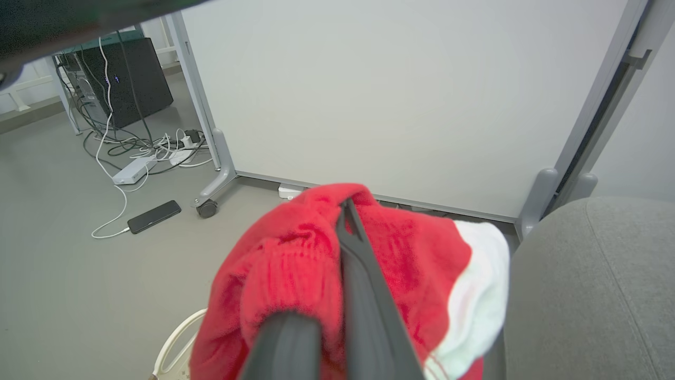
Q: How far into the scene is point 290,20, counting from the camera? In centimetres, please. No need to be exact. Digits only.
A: 59
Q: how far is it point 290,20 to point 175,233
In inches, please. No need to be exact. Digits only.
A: 28
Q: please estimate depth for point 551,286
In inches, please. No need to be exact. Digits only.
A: 12
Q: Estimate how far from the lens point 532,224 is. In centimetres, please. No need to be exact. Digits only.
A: 66
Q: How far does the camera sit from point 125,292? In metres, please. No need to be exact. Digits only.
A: 0.65
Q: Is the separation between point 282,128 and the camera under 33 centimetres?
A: no
